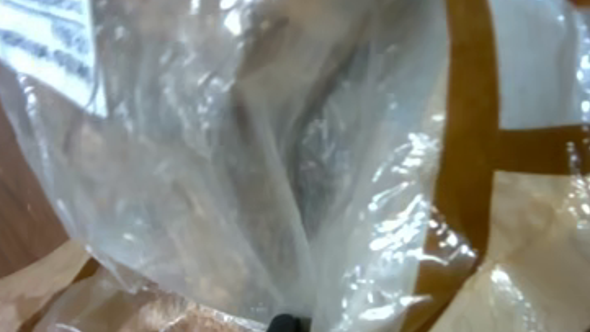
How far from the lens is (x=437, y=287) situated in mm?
82

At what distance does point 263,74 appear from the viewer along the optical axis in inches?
4.38

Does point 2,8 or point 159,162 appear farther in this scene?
point 2,8

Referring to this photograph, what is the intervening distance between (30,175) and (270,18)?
0.465 ft

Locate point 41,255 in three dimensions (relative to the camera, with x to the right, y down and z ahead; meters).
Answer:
(-0.097, 0.034, 0.213)

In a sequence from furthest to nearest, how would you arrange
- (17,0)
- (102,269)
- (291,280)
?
1. (17,0)
2. (102,269)
3. (291,280)

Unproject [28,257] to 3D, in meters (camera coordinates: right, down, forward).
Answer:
(-0.108, 0.037, 0.225)

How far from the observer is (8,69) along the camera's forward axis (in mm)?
206

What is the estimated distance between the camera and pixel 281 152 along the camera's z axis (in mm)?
111

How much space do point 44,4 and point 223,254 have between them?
10.7cm

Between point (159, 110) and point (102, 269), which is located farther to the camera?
point (102, 269)

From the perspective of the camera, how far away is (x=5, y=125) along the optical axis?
22.0 centimetres

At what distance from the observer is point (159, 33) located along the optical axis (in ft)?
0.44

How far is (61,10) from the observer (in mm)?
167

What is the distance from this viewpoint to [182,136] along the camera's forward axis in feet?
0.43

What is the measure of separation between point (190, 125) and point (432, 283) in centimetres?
7.1

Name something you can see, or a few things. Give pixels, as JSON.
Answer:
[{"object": "film", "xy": [308, 185]}]

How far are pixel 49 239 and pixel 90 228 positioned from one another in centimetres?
4.5
